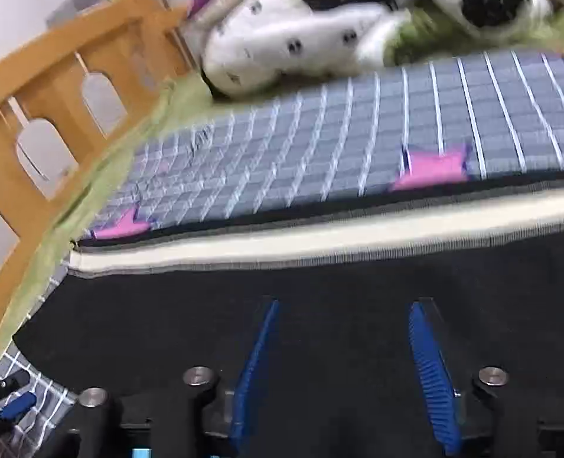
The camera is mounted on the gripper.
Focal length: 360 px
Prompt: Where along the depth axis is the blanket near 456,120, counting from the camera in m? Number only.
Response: 0.387

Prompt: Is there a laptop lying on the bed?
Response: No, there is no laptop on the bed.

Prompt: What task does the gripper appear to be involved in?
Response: Handling fabric on a bed

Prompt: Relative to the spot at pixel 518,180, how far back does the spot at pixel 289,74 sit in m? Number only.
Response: 0.368

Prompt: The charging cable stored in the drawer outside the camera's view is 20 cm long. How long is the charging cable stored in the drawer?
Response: 20 cm

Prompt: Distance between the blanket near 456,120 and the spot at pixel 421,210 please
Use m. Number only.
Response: 0.165

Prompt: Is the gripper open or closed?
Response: Open

